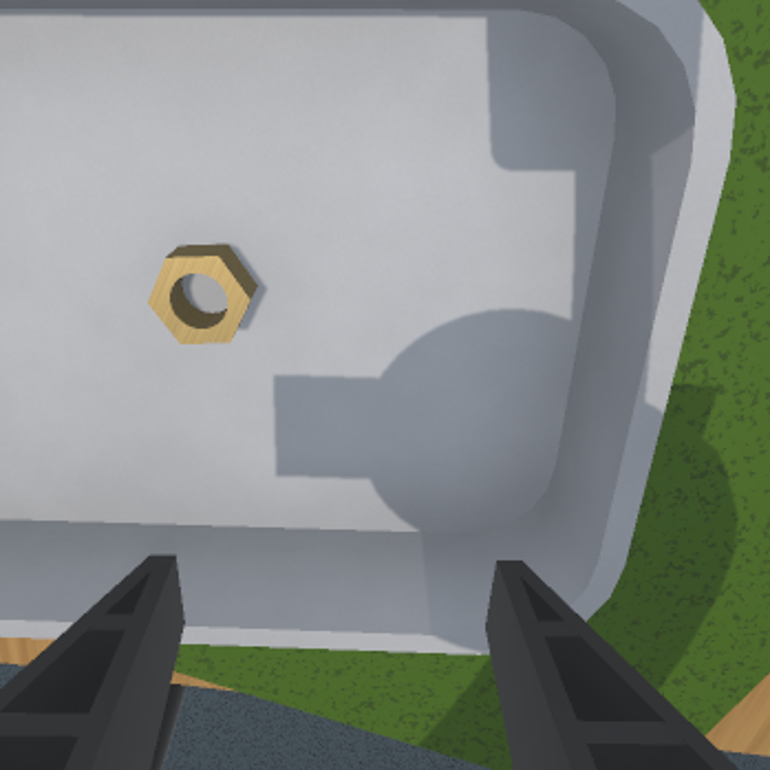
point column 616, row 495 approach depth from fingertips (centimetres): 4.5
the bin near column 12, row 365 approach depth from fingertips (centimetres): 10.0
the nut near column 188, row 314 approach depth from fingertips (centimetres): 9.1
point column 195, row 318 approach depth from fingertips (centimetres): 9.1
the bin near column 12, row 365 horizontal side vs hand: left
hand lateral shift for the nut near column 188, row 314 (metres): 0.045 left
